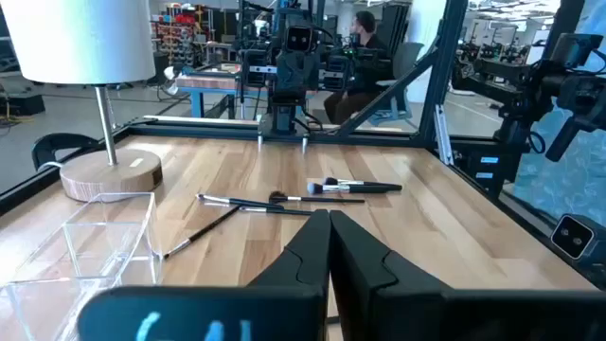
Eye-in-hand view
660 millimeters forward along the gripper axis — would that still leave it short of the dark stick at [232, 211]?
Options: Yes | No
No
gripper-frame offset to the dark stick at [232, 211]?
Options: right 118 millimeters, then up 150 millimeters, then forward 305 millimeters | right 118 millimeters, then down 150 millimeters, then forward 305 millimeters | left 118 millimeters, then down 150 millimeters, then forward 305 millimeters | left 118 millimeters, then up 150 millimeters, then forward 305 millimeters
left 118 millimeters, then down 150 millimeters, then forward 305 millimeters
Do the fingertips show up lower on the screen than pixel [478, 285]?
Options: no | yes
no
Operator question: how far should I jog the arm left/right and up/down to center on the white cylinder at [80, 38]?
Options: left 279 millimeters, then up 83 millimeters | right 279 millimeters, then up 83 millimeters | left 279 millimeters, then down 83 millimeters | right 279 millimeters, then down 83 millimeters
left 279 millimeters, then up 83 millimeters
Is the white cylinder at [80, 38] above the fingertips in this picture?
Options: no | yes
yes
